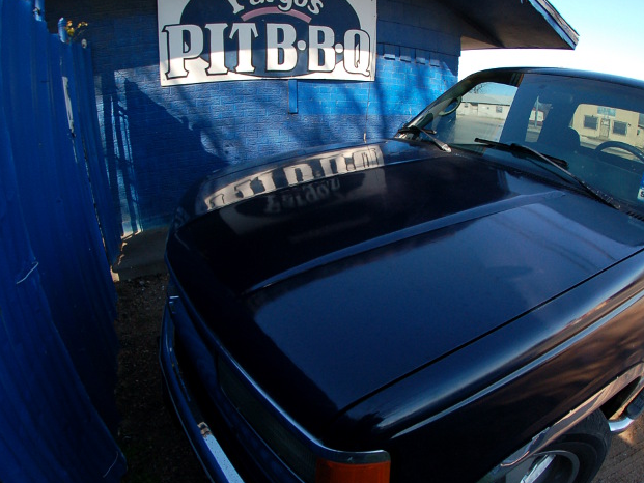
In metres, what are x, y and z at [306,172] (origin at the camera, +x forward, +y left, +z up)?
(2.48, 0.07, 0.34)

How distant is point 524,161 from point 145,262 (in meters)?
3.53

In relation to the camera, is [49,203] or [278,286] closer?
[278,286]

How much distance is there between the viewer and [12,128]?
7.25 feet

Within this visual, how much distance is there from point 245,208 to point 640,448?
103 inches

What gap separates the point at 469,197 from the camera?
2164mm

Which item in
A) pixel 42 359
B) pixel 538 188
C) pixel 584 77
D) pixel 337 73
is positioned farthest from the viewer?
pixel 337 73

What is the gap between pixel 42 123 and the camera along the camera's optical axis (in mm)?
2636

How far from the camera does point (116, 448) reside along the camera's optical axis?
2344mm

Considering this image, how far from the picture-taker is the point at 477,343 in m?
1.37

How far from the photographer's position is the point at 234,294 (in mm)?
1564

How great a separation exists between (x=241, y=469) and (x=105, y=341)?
1.67 meters

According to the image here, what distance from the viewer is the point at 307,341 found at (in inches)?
54.2

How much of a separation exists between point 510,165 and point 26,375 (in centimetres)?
240

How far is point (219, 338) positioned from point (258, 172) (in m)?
1.18

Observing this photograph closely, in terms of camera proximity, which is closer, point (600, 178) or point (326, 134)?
point (600, 178)

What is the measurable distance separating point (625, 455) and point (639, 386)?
2.19 ft

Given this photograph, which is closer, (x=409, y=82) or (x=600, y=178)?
(x=600, y=178)

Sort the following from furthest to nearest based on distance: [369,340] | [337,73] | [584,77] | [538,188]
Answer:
[337,73], [584,77], [538,188], [369,340]

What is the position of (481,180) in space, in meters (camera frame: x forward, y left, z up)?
(2.38, -0.77, 0.29)

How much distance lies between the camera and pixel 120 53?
5.42 meters

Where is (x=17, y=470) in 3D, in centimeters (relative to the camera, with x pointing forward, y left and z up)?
(158, 98, -74)

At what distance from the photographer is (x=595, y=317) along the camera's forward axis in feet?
5.37
